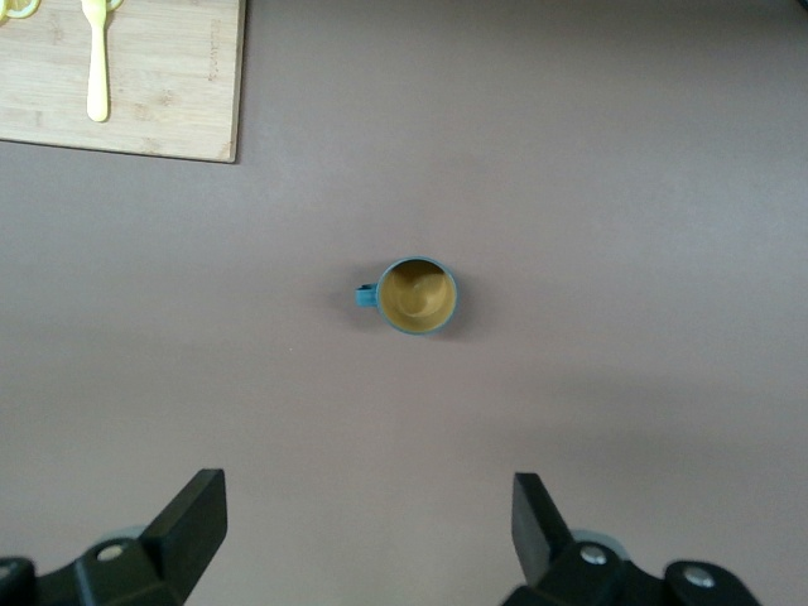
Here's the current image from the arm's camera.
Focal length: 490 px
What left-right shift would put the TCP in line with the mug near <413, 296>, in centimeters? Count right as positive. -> 2.3
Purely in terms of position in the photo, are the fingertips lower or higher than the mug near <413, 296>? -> lower
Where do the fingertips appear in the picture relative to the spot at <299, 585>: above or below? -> above
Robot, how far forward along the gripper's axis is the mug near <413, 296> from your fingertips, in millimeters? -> 443
